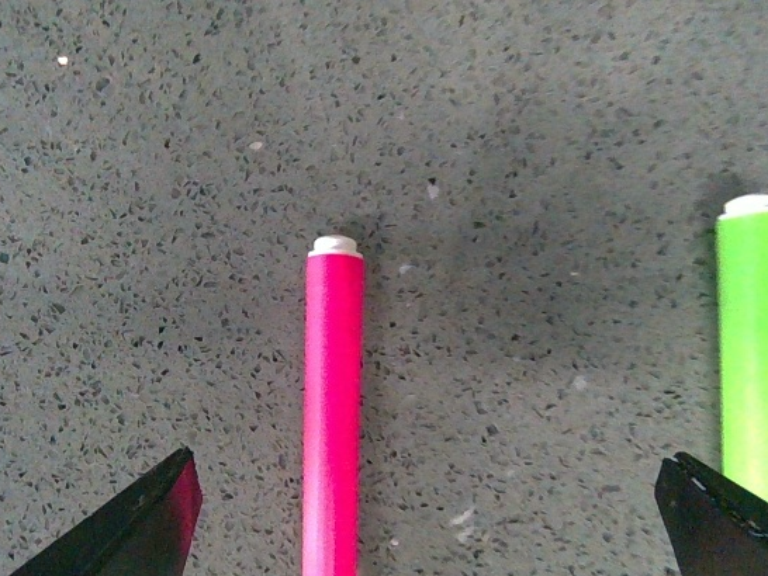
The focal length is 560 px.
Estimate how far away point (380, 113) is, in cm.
16.1
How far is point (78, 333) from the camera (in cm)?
16.9
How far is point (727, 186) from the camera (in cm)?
15.1
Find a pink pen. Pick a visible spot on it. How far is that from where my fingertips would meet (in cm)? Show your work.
Where the fingertips would meet: pixel (416, 468), depth ≈ 10.0 cm
Pink pen: pixel (335, 269), depth ≈ 14.9 cm
Ahead = object depth - fingertip depth = 14.9 - 10.0 = 4.9 cm
Right of the fingertips ≈ -1.8 cm
Down from the fingertips ≈ -4.2 cm
Total distance = √(ahead² + right² + down²) = √(4.9² + (-1.8)² + (-4.2)²) = 6.7 cm
